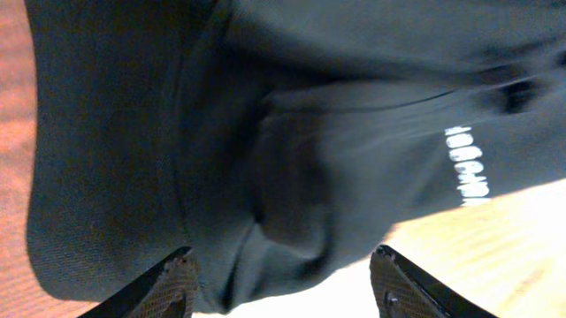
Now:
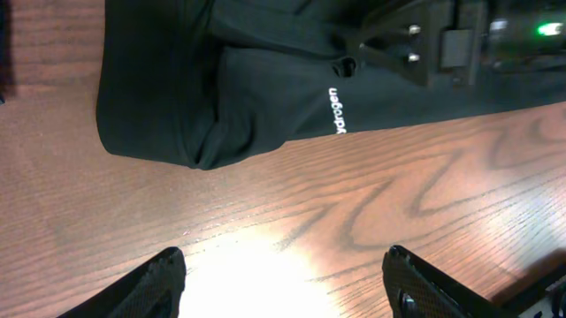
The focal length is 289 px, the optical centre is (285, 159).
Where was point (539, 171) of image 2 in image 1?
out of view
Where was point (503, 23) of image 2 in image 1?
out of view
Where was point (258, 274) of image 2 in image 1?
out of view
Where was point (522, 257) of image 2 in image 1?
out of view
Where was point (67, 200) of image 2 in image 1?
out of view
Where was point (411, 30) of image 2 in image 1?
out of view
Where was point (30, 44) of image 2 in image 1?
out of view
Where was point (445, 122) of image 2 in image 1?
out of view
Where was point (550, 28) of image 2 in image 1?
out of view
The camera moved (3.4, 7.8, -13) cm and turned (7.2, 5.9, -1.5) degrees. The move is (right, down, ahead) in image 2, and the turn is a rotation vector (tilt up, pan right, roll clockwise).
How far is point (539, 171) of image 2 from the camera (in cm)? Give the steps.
In image 1: out of view, so can't triangulate
Depth ≈ 40.8 cm
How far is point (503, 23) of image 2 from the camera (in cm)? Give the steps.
In image 1: out of view, so can't triangulate
Depth ≈ 19.6 cm
